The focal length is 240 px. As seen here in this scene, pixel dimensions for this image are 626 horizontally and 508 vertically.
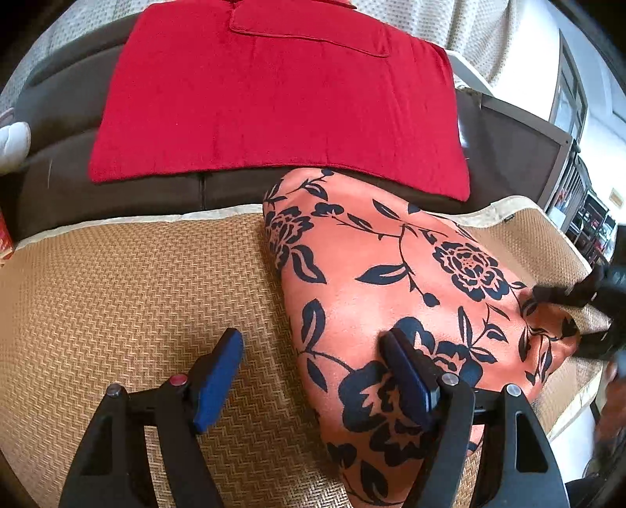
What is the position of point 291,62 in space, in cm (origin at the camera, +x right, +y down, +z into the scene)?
(-3.8, -39.4, 33.1)

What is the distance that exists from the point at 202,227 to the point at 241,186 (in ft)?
0.418

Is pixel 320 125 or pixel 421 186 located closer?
pixel 320 125

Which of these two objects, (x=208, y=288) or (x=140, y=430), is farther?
(x=208, y=288)

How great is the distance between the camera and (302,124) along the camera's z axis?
14.34 inches

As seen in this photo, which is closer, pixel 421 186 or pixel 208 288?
pixel 208 288

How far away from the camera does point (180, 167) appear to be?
0.319 meters

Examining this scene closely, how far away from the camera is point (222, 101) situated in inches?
12.36

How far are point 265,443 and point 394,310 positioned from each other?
0.115m

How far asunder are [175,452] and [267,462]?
101 mm

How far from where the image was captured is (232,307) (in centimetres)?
19.9

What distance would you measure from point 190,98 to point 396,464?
496 mm

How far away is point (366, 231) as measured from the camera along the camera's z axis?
6.04 inches

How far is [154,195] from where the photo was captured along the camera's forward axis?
0.323 metres

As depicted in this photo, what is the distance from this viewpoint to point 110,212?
294mm

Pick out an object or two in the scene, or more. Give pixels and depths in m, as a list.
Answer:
- red cloth (273, 97): 0.339 m
- woven mat (137, 281): 0.195 m
- orange flowered garment (391, 281): 0.129 m

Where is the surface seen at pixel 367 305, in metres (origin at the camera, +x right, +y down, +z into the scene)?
(0.029, 0.019, 0.119)

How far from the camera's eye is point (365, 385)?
9.6 centimetres
